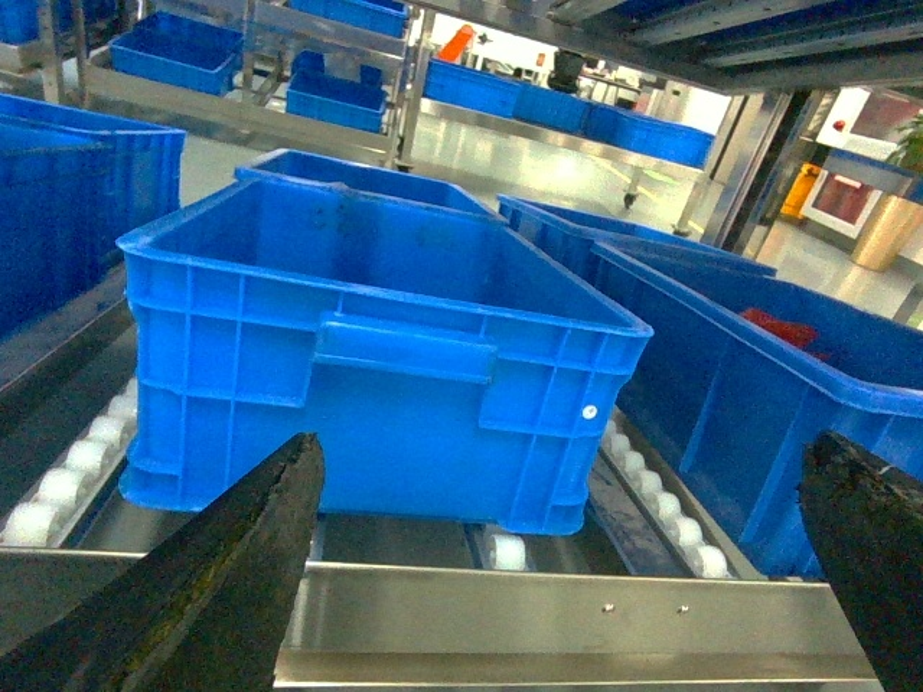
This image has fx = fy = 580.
Is the white roll at (88,454) sitting left or right of the fingertips?
Left

How far forward is the white roll at (88,454), measured from the fingertips along where the gripper points? Roughly is fine.
229 millimeters

